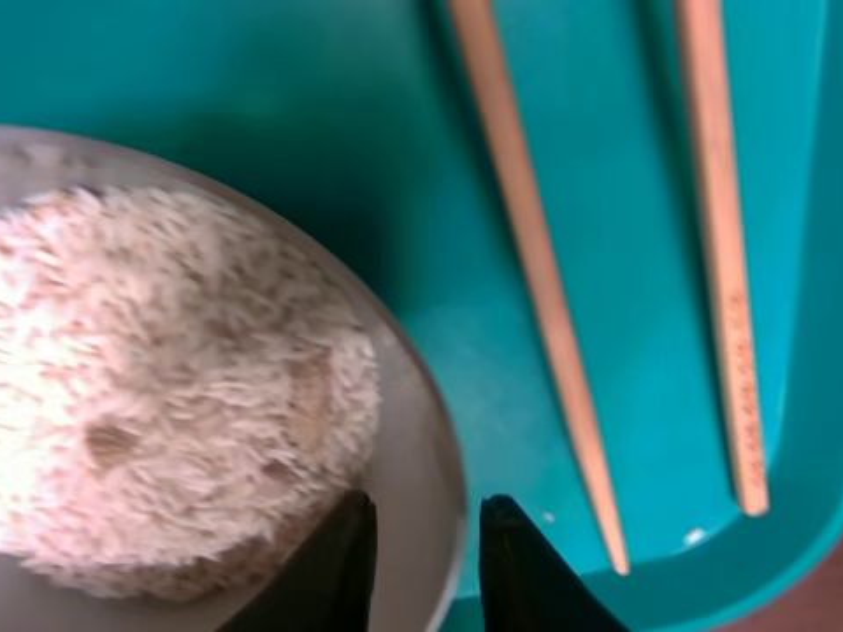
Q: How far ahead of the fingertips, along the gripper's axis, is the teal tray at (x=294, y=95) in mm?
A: 47
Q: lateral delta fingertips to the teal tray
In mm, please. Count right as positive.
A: -26
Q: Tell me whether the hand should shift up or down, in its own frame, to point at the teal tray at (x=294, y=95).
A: up
